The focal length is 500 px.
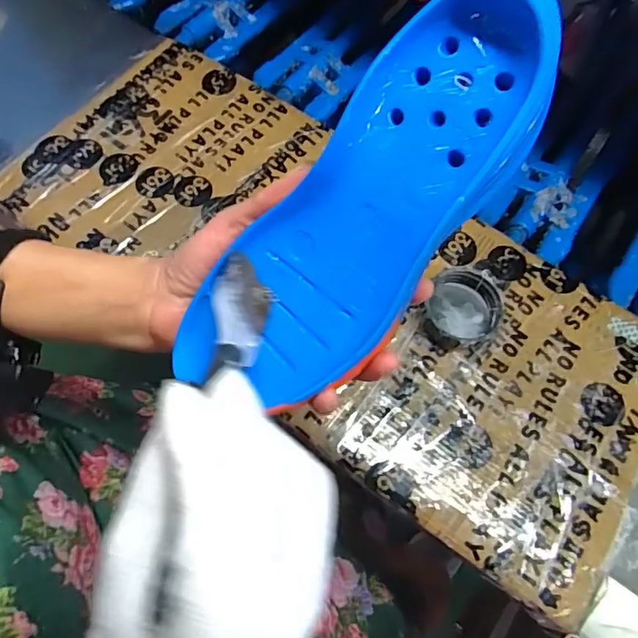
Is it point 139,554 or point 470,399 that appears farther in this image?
point 470,399

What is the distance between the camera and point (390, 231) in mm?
246

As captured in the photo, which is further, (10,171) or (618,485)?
(10,171)

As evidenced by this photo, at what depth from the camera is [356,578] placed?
49.0 centimetres

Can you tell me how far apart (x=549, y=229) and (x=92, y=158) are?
43.6 centimetres

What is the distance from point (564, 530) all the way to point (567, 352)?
0.135 meters

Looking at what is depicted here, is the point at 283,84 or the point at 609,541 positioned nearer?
the point at 609,541

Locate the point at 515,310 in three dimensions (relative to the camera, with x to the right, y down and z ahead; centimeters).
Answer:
(16.2, -0.7, 41.6)

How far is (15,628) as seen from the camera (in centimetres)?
28.3

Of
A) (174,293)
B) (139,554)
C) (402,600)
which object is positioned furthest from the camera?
(402,600)

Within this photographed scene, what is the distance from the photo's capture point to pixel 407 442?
37.1cm

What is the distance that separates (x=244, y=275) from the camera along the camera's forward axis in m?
0.260

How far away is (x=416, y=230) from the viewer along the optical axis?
242mm

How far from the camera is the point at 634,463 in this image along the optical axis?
0.373m

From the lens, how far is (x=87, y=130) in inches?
18.40

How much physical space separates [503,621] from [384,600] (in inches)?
4.42

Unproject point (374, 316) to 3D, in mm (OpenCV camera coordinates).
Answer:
(28, -1, 253)

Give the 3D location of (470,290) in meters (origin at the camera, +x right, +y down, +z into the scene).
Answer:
(0.125, -0.023, 0.414)

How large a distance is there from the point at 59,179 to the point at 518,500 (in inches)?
18.09

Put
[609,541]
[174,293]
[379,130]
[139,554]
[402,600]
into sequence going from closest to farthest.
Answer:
[139,554]
[379,130]
[174,293]
[609,541]
[402,600]

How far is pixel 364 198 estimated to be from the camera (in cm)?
24.7

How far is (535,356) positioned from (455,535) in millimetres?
154

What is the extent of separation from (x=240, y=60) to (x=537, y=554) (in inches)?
21.95
